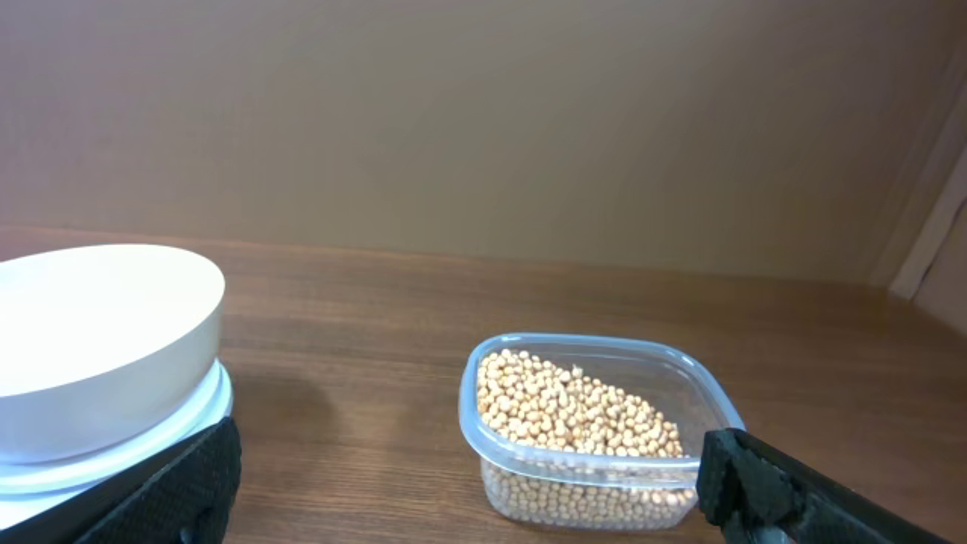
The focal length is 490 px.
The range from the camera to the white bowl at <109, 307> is 35.1 centimetres.
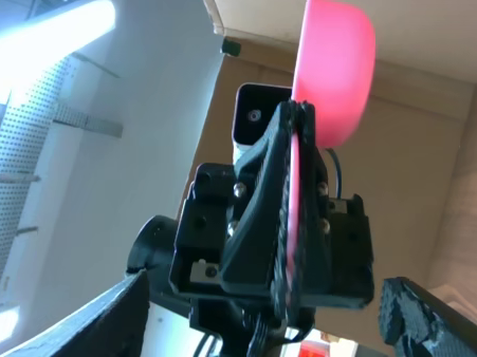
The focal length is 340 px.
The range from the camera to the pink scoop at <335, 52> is 13.1 centimetres.
